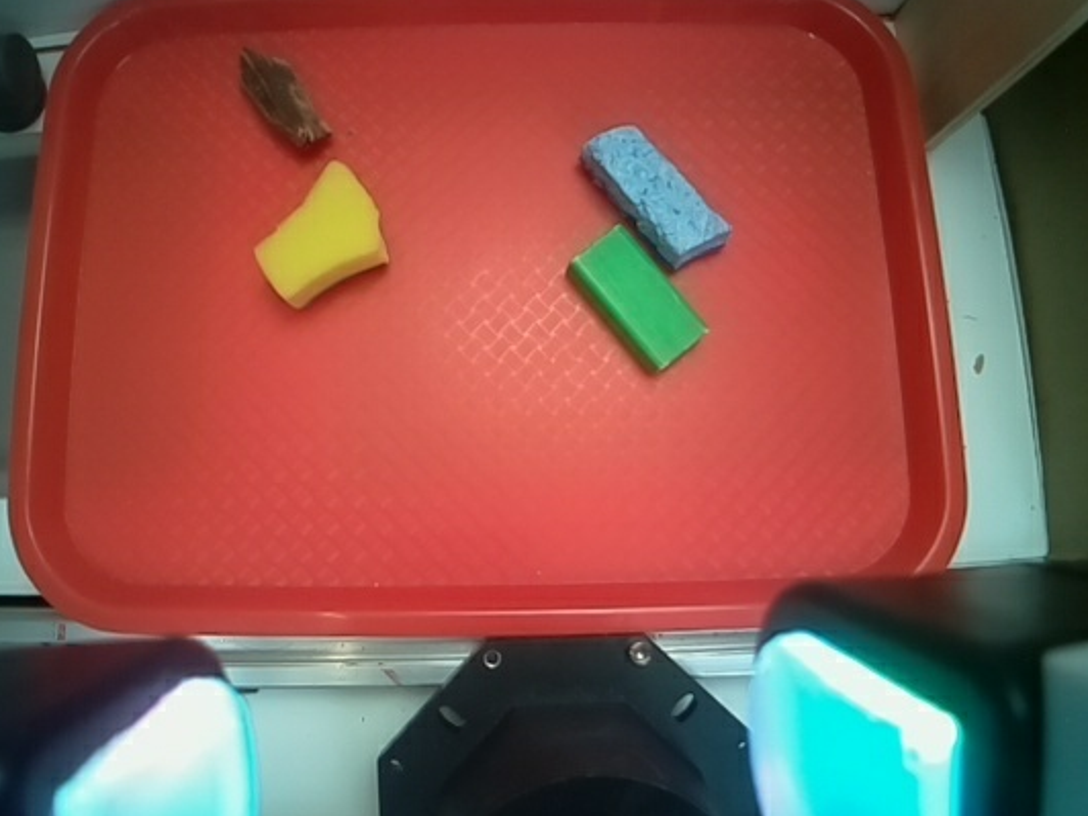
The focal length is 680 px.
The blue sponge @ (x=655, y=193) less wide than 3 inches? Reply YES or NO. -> YES.
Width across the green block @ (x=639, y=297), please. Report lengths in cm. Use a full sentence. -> Side to side, the width of the green block @ (x=639, y=297) is about 3.3 centimetres.
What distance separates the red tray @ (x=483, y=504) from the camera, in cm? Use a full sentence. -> The red tray @ (x=483, y=504) is at a depth of 29.4 centimetres.
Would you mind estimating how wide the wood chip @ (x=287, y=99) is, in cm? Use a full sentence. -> The wood chip @ (x=287, y=99) has a width of 2.4 centimetres.
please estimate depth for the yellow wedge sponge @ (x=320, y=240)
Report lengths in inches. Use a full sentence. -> The camera sees the yellow wedge sponge @ (x=320, y=240) at a depth of 11.3 inches.
